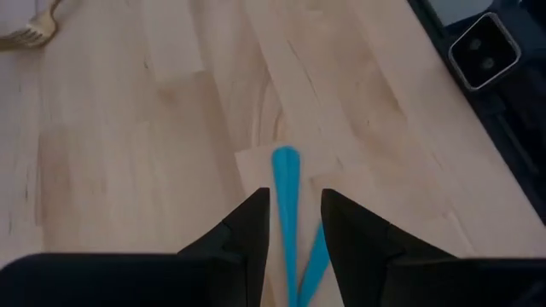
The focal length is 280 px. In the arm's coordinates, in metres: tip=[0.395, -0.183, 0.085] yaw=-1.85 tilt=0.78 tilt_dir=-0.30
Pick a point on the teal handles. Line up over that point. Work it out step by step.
Teal handles: pixel (289, 205)
Going straight down, the gripper lands at: (289, 234)
Gap right in the image: about 0.000 m
Gap up in the image: about 0.019 m
Image right, in the arm's axes = (cos(yaw), sin(yaw)) = (cos(-1.85), sin(-1.85)) = (-0.276, -0.961)
Image up, in the arm's axes = (-sin(yaw), cos(yaw)) = (0.961, -0.276)
Move = gap right * image right + gap up * image up = 0.000 * (-0.276, -0.961) + 0.019 * (0.961, -0.276) = (0.018, -0.005) m
Target = tip + move = (0.395, -0.183) + (0.018, -0.005) = (0.413, -0.188) m
Distance to move = sqrt(0.018^2 + (-0.005)^2) = 0.019 m
Lined up before the move (within 0.02 m)? 0.019 < 0.02, so yes
